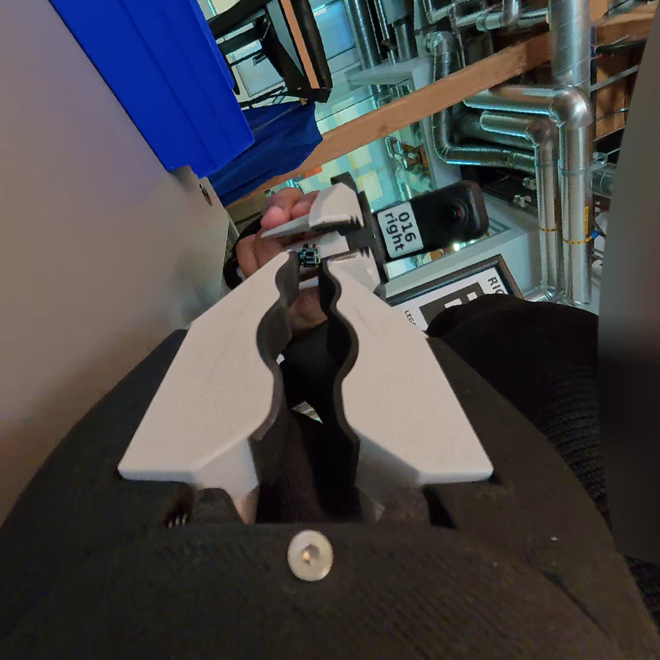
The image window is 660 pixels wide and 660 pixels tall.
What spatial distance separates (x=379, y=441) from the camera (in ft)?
0.235

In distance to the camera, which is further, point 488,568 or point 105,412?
point 105,412

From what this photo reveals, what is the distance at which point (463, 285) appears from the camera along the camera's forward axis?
90.3cm

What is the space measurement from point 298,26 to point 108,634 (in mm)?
1784

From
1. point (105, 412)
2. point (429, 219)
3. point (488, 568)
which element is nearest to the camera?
point (488, 568)

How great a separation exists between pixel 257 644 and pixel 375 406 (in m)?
0.042

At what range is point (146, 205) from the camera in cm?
30.3

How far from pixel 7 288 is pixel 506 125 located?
10.985ft

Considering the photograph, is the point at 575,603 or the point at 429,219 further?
the point at 429,219

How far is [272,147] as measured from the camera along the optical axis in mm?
1871

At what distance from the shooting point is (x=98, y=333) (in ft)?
0.609

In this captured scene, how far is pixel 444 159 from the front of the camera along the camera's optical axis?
3.855 m

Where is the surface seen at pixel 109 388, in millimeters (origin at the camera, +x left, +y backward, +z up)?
(105, -179, -27)

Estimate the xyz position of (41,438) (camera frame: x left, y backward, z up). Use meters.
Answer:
(0.103, -0.136, -0.038)

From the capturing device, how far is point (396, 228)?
30.6 cm

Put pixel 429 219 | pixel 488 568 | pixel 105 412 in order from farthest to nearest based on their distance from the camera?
pixel 429 219
pixel 105 412
pixel 488 568

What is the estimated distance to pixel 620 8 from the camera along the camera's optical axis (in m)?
2.392

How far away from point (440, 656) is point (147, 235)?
304 millimetres

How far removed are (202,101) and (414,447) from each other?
39.0cm

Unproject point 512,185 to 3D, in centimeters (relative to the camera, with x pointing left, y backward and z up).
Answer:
(-173.9, -356.2, 140.3)

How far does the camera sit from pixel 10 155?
0.170 metres

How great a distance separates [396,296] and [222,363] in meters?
0.858
